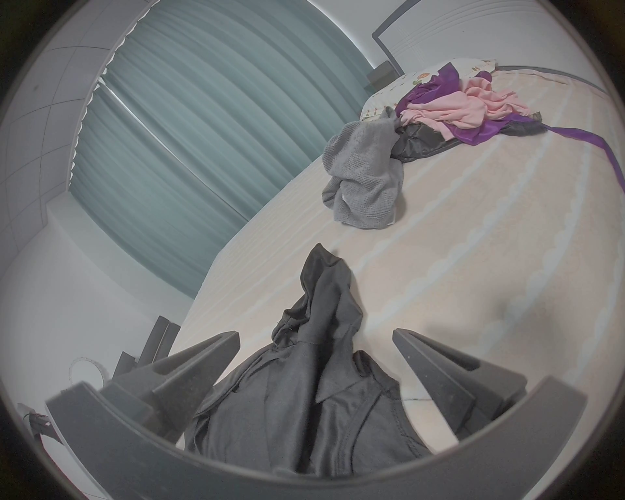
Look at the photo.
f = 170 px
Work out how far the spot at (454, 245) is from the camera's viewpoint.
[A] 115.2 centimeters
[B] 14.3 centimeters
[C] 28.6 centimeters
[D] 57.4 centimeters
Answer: [B]
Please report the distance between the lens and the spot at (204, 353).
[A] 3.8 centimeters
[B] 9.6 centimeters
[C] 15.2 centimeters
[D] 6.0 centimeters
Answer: [D]
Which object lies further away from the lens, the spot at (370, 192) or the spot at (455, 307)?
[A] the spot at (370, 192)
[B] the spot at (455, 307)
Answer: [A]
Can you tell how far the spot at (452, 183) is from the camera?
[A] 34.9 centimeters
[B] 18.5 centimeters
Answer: [B]
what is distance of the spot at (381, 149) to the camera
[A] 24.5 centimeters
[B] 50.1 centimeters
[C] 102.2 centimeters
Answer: [A]
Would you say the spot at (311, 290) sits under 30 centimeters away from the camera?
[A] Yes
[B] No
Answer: [A]
